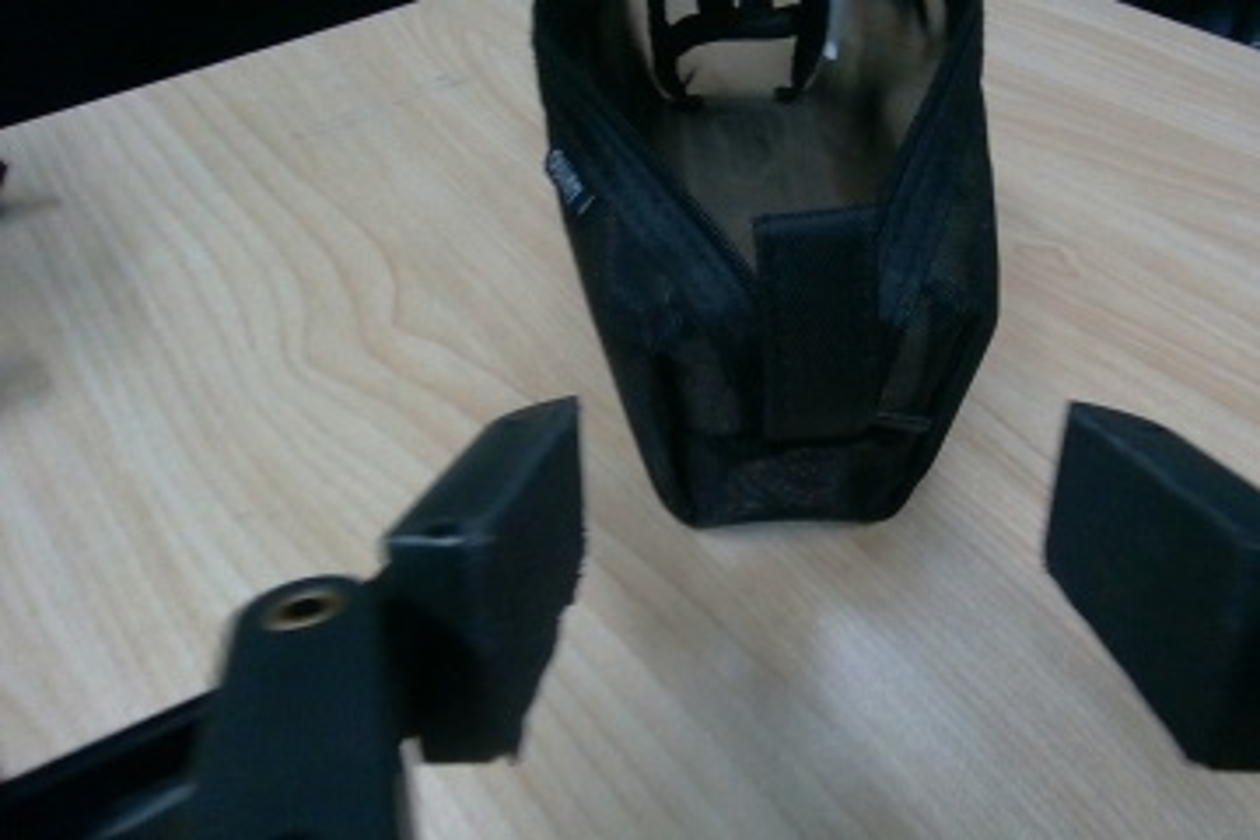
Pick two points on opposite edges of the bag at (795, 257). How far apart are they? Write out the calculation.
Physical span ≈ 7.5 cm
Endpoints: (580, 263), (997, 253)
Apparent span = √((997 − 580)² + (263 − 253)²) = 417 px
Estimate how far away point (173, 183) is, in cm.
26.4
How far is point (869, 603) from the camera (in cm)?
16.4
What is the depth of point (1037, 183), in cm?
26.4
